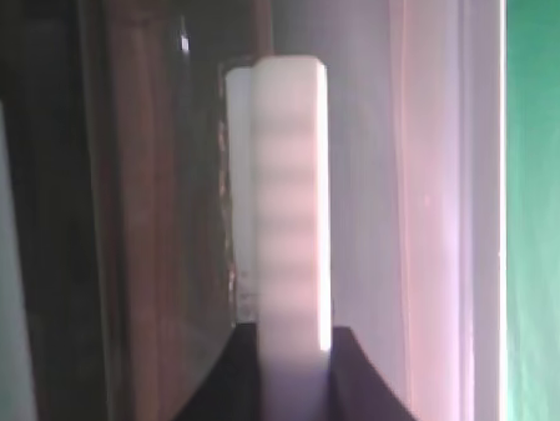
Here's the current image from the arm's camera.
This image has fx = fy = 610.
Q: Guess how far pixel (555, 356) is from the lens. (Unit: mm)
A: 455 millimetres.
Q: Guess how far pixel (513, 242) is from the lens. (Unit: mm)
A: 451 millimetres.
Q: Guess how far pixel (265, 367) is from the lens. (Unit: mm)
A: 100 millimetres.
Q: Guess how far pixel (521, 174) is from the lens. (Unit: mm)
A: 444 millimetres.
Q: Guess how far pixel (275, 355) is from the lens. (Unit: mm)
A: 99 millimetres.
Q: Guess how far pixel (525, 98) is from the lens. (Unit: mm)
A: 436 millimetres.
